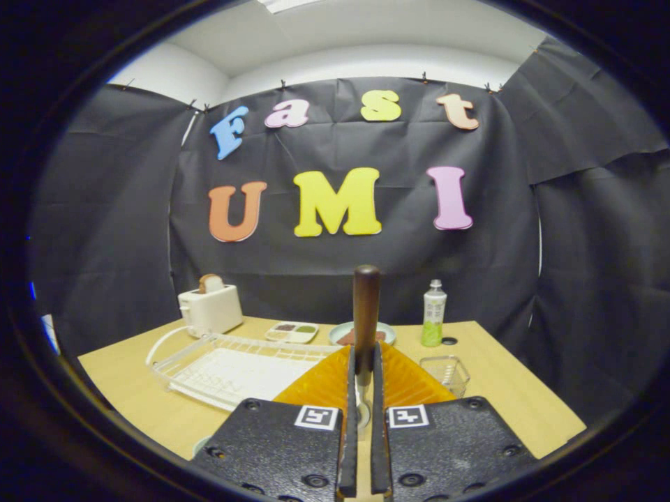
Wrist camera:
Which of the two, the green bottle at 434,314 or the spot at 314,305, is further from the camera? Answer in a sentence.

As for the green bottle at 434,314 and the spot at 314,305, the farther away is the spot at 314,305.

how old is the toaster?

Can't tell its age from a photo.

From this vantage point, how far off is the pale round dish at 340,334? Answer in a sentence.

The photo places the pale round dish at 340,334 at a depth of 65.9 centimeters.

Tell me how much more distant the white toaster at 211,309 is than the spot at 305,398. Answer in a sentence.

With the spot at 305,398 set to zero depth, the white toaster at 211,309 sits at 54.2 centimeters.

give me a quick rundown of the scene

A gripper with black jaws and orange fingers is holding a dark-handled object over a light wooden table. On the table are a toaster, a white rack, some dishes, a clear basket and a bottle. Black cloth hangs behind it with big colorful letters spelling "Fast UMI".

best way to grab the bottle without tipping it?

Close the jaws gently around the middle of its body, keep it upright and lift straight up.

The small divided dish at 292,332 — depth? Answer in a sentence.

Relative to the camera, the small divided dish at 292,332 sits at a depth of 69.5 centimeters.

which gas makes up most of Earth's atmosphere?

Nitrogen

